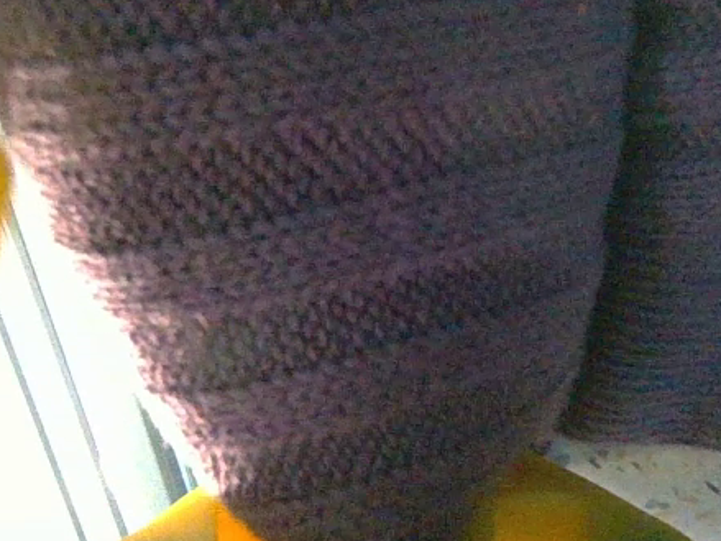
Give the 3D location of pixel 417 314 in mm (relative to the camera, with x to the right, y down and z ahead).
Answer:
(5, 4, 54)

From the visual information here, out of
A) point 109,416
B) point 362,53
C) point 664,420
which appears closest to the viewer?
point 362,53

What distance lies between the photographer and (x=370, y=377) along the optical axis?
0.05 meters

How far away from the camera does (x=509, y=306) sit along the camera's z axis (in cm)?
5.7

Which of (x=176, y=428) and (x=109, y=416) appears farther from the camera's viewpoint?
(x=109, y=416)

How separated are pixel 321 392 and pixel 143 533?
30mm

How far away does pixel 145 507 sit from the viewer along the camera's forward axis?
0.19m

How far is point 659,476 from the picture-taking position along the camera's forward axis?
3.48 inches

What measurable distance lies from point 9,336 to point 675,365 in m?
0.19

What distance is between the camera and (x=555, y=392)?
0.06 m

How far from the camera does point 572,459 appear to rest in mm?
96

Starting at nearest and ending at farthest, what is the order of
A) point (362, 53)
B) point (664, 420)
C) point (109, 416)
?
point (362, 53)
point (664, 420)
point (109, 416)

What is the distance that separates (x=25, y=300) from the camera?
7.23 inches

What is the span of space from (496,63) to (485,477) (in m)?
0.04

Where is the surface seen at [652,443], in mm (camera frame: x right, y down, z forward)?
(37, 22, 80)

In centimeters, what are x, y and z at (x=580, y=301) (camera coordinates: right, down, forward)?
(2.1, 0.3, 6.2)

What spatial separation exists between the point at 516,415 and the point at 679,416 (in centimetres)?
2.9

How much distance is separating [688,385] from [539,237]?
0.111ft

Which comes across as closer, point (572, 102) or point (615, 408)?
point (572, 102)

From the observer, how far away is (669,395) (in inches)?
2.99

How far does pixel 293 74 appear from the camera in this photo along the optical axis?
46 mm
